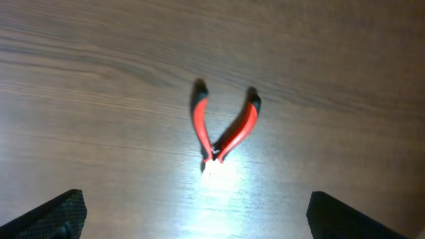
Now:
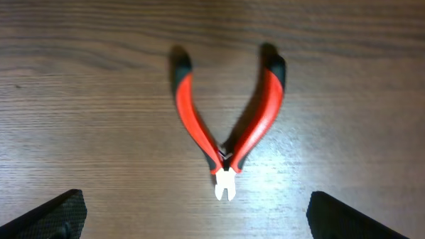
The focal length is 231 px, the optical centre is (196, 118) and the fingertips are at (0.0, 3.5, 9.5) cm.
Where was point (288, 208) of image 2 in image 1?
[245, 192]
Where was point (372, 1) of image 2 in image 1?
[309, 76]
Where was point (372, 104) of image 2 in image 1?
[304, 132]
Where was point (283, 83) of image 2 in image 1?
[258, 112]
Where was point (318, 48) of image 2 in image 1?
[279, 94]
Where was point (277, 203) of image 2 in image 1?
[239, 188]
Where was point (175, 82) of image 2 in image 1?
[195, 101]
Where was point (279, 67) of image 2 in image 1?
[257, 102]
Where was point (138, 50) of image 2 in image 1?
[175, 76]
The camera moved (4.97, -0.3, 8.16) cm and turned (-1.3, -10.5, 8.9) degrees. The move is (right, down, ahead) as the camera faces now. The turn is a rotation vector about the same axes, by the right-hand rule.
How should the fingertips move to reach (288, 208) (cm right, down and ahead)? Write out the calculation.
In image 1: (245, 192)
Lens distortion: small
Corrected for the turn = (245, 192) rotated by (1.3, 10.5, -8.9) degrees = (302, 178)
Parallax in y = 178 - 208 = -30 px
Pixels from centre = 178 - 118 = 60 px
Depth = (focal length * move down - pixels from centre * move ahead) / parallax = (231 * (-0.3) - 60 * 8.16) / (-30) = (-69.3 - 489.6) / (-30) = -558.9 / (-30) = 18.6 cm
Right of the camera = (x - centre x) * depth / focal length = (288 - 196) * 18.6 / 231 = 7.4 cm
Down from the camera = (y - centre y) * depth / focal length = (208 - 118) * 18.6 / 231 = 7.2 cm
From the fingertips = (right, down, depth) - fingertips = (7.4, 7.2, 18.6) - (0.0, 3.5, 9.5) = (7.4, 3.7, 9.1) cm
Between the fingers? no
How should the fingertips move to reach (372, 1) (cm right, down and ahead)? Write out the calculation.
In image 1: (309, 76)
Lens distortion: small
Corrected for the turn = (309, 76) rotated by (1.3, 10.5, -8.9) degrees = (358, 43)
Parallax in y = 43 - 1 = 42 px
Pixels from centre = 43 - 118 = -75 px
Depth = (focal length * move down - pixels from centre * move ahead) / parallax = (231 * (-0.3) - (-75) * 8.16) / 42 = (-69.3 - (-612)) / 42 = 542.7 / 42 = 12.9 cm
Right of the camera = (x - centre x) * depth / focal length = (372 - 196) * 12.9 / 231 = 9.8 cm
Down from the camera = (y - centre y) * depth / focal length = (1 - 118) * 12.9 / 231 = -6.5 cm
From the fingertips = (right, down, depth) - fingertips = (9.8, -6.5, 12.9) - (0.0, 3.5, 9.5) = (9.8, -10.0, 3.4) cm
Between the fingers? no
